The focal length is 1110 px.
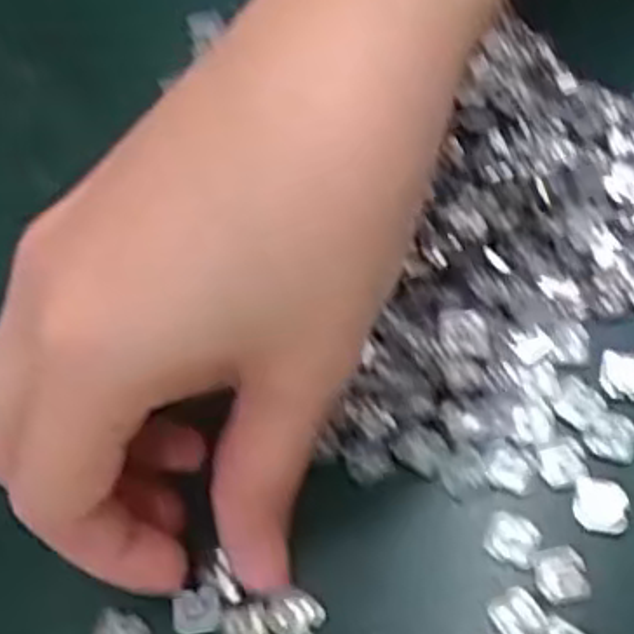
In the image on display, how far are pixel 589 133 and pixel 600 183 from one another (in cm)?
1.5

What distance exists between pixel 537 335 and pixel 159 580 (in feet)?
0.343

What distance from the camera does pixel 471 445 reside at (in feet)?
0.857

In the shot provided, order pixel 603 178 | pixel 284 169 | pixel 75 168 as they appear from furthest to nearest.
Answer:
pixel 75 168, pixel 603 178, pixel 284 169

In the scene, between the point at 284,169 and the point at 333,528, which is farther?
the point at 333,528

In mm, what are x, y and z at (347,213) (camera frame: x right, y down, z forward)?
(6, -19, 203)

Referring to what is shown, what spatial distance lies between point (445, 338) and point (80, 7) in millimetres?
169

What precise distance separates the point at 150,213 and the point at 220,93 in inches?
1.00

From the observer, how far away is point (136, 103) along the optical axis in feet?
1.070

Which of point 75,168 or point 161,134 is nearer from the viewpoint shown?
point 161,134

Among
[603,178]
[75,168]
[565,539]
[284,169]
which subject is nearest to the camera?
[284,169]

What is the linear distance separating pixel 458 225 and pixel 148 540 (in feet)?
0.348

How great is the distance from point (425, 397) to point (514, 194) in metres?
0.059

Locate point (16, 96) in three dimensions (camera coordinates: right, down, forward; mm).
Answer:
(-85, -63, 333)

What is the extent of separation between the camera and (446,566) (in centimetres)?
25.2

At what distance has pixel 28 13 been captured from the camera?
14.33 inches

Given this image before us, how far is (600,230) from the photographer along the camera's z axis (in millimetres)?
277

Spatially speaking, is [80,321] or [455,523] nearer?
[80,321]

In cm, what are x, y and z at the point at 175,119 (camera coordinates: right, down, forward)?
(-2.6, -3.7, 21.3)

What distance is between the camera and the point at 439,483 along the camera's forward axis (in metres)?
0.259

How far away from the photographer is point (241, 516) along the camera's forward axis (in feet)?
0.788

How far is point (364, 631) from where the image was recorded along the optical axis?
25.1 centimetres

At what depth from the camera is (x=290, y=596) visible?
0.826ft
